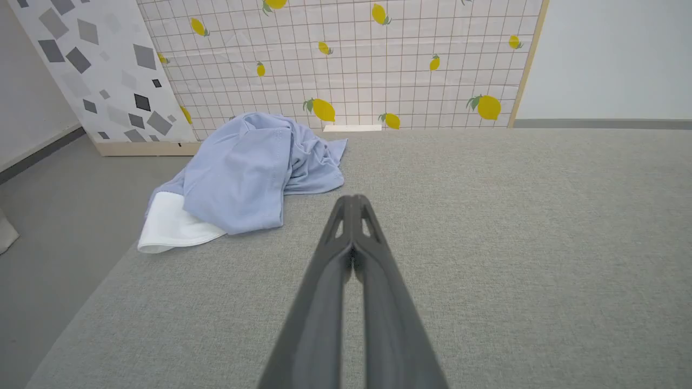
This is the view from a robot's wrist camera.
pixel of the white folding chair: no white folding chair visible
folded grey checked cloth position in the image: folded grey checked cloth not visible
